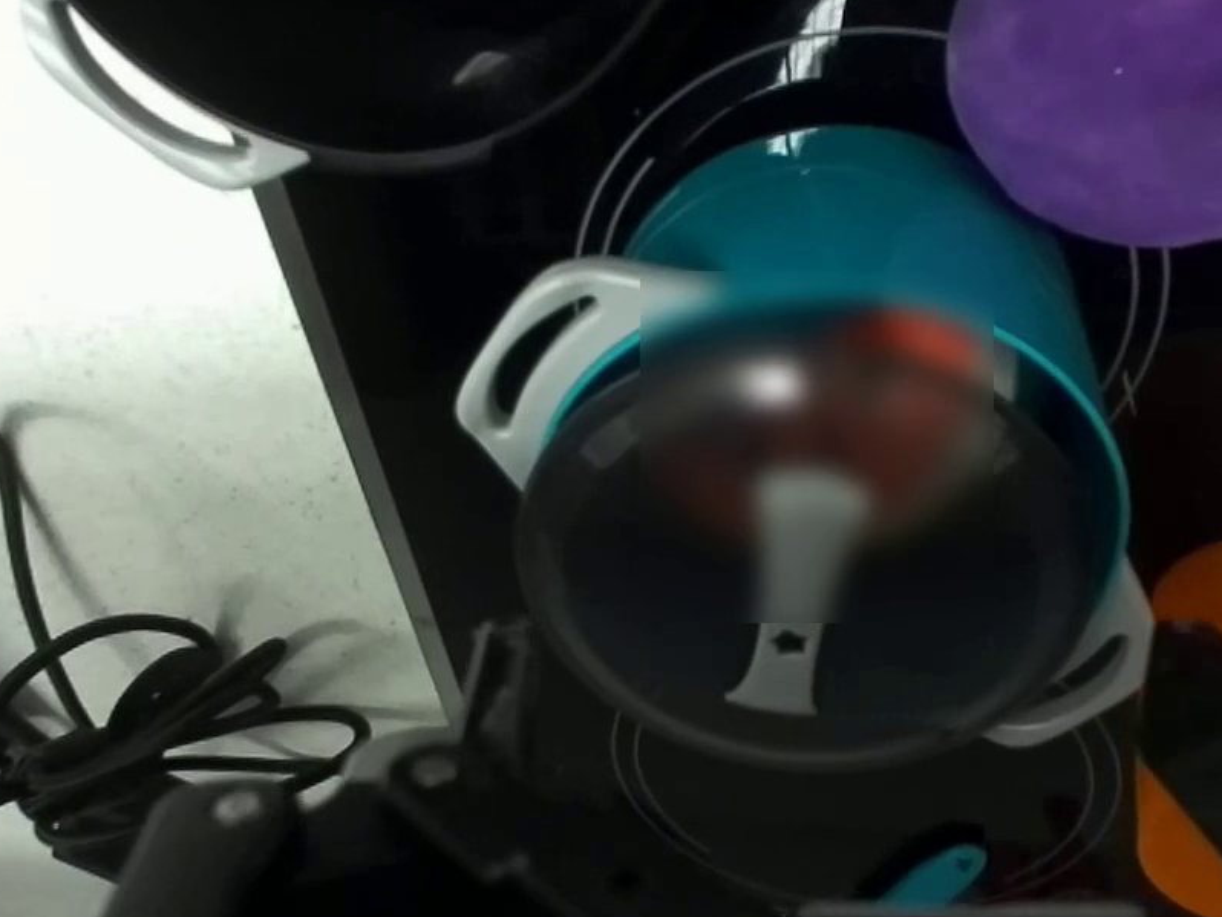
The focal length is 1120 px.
I'd like to know the width of the lid at <807, 567>. Reply in plain English.
Answer: roughly 10.9 cm
